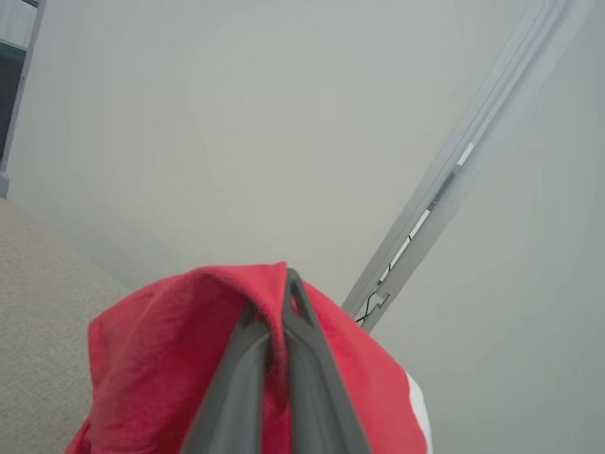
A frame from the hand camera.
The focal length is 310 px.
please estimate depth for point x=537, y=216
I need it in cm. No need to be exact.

52 centimeters

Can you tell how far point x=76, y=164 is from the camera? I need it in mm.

733 millimeters

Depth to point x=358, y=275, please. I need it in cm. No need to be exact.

59 centimeters

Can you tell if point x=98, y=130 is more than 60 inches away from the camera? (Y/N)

N

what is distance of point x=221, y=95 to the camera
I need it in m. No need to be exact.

0.63 meters

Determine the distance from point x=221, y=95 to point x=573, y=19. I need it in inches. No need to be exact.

23 inches

